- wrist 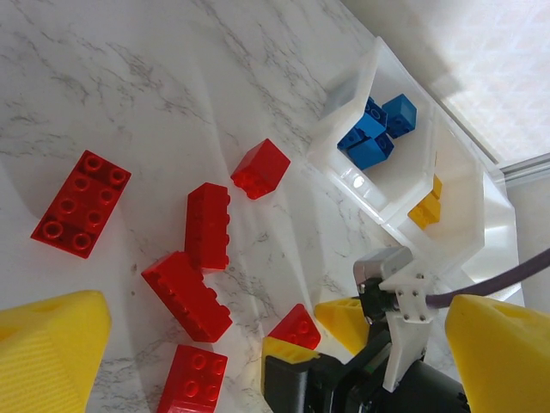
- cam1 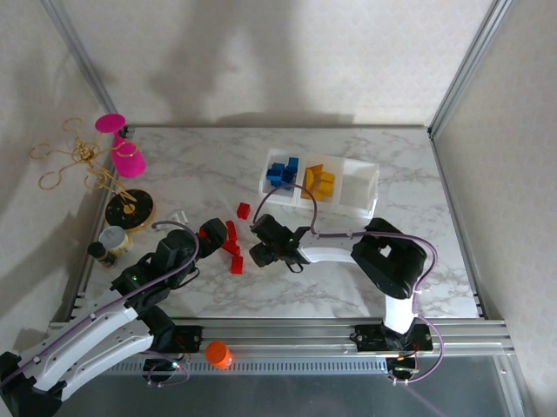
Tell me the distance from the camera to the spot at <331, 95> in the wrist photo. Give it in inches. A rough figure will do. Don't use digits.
seventeen inches
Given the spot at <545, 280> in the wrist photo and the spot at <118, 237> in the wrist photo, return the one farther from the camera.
the spot at <545, 280> in the wrist photo
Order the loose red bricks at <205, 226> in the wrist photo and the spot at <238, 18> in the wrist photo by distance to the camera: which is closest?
the loose red bricks at <205, 226> in the wrist photo
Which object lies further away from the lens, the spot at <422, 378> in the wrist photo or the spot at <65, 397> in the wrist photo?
the spot at <422, 378> in the wrist photo
